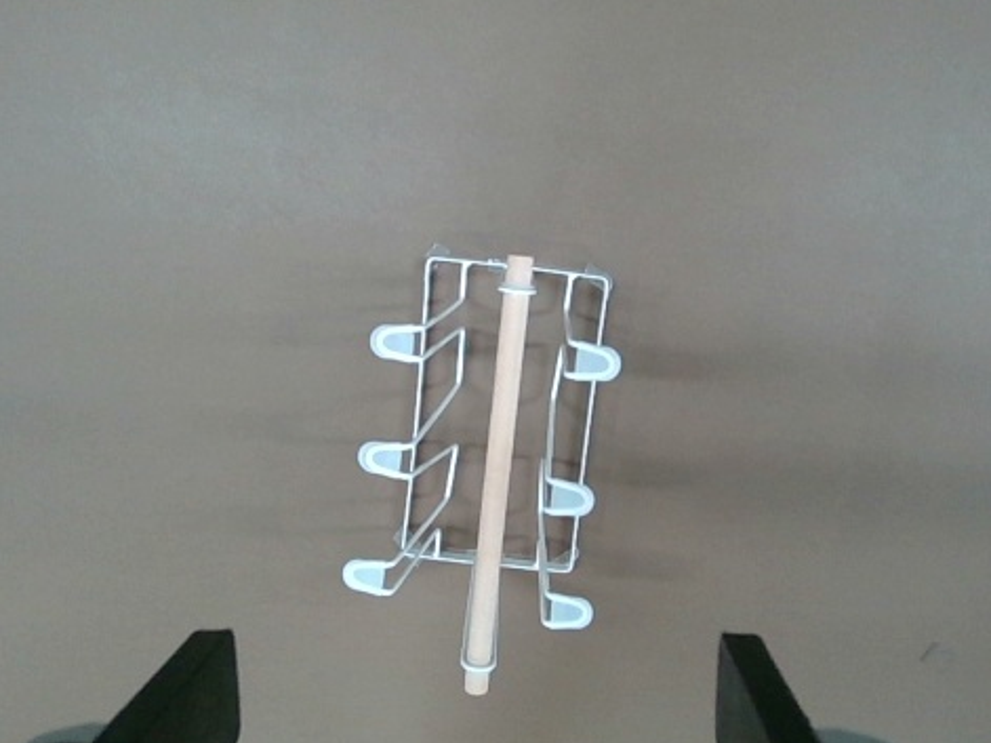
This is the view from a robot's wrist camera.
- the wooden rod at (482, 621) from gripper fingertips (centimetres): 30.3
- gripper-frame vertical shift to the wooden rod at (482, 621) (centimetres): down 10.2
